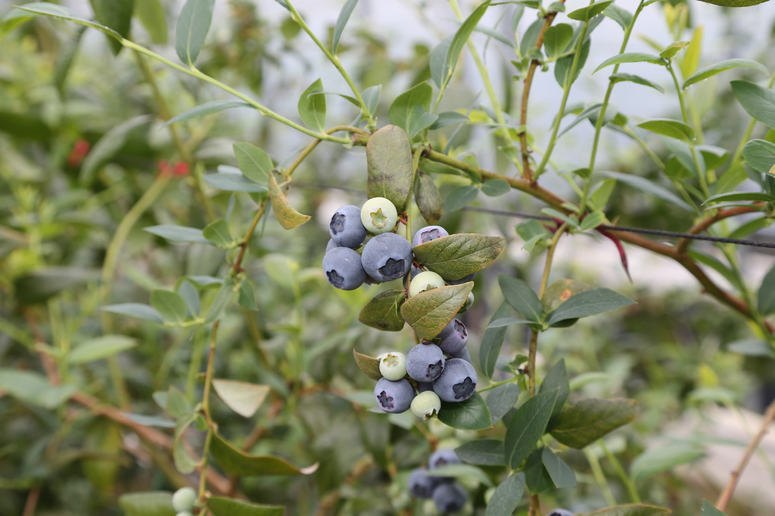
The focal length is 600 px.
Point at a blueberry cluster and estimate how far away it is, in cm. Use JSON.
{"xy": [438, 484], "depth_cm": 30.9}
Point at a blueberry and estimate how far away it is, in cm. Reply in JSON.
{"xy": [387, 257], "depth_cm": 17.5}
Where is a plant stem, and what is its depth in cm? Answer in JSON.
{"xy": [232, 92], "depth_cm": 22.3}
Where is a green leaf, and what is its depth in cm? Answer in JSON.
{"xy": [459, 254], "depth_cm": 17.4}
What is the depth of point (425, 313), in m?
0.167
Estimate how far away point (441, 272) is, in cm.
18.0
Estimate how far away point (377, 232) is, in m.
0.183
